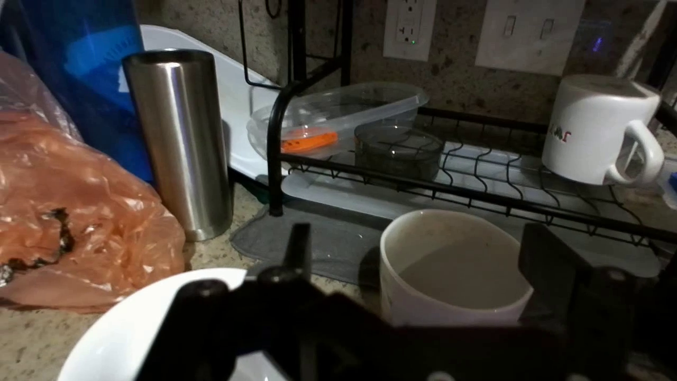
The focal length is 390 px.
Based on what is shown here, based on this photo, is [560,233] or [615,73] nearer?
[560,233]

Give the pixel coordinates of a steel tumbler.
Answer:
[179, 143]

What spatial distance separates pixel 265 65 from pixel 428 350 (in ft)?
2.141

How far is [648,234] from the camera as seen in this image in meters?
0.335

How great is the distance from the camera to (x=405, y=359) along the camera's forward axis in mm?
74

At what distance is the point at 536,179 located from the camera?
0.462m

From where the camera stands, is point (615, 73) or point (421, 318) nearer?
point (421, 318)

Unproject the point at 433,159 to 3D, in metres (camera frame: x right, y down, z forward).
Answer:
(0.098, -0.034, 0.413)

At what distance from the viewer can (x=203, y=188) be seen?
404 mm

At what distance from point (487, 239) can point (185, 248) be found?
30.2cm

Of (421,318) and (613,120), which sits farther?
(613,120)

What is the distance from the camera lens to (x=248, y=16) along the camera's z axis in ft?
2.086

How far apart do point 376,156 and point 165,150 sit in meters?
0.209

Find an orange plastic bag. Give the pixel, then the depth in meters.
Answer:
[79, 212], 0.336 meters

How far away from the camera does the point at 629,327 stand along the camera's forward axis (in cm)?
8.7

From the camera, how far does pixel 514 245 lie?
28.2cm

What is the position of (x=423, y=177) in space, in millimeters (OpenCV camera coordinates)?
(88, -15, 413)

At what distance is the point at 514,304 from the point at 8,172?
391 mm

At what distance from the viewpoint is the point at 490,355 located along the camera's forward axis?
0.282 ft
